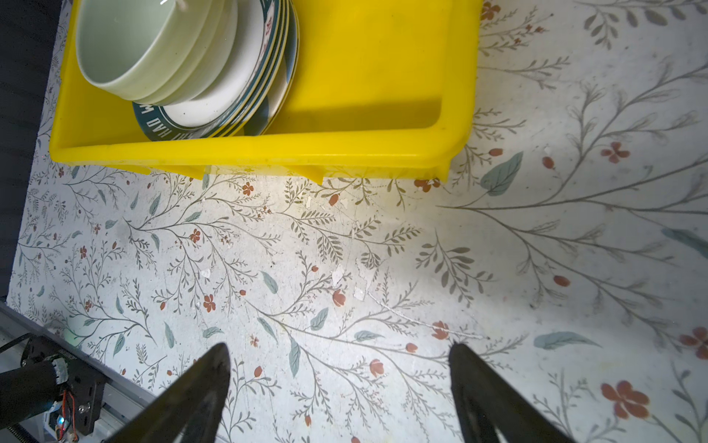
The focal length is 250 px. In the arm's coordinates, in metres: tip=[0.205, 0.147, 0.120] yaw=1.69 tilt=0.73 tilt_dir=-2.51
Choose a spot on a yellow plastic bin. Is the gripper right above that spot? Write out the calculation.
Yellow plastic bin: pixel (377, 113)
Going straight down, the gripper lands at: (394, 306)
Error right in the image ≈ -0.008 m
Error up in the image ≈ 0.147 m
Image right, in the arm's axes = (cos(yaw), sin(yaw)) = (cos(1.69), sin(1.69)) = (-0.119, 0.993)
Image up, in the arm's axes = (-sin(yaw), cos(yaw)) = (-0.993, -0.119)
Move = error right × image right + error up × image up = -0.008 × (-0.119, 0.993) + 0.147 × (-0.993, -0.119) = (-0.145, -0.025) m
Target = tip + move = (0.205, 0.147) + (-0.145, -0.025) = (0.060, 0.122) m
Distance to move = √((-0.145)² + (-0.025)²) = 0.147 m
Lined up (within 0.02 m)? 0.147 ≥ 0.02, so no
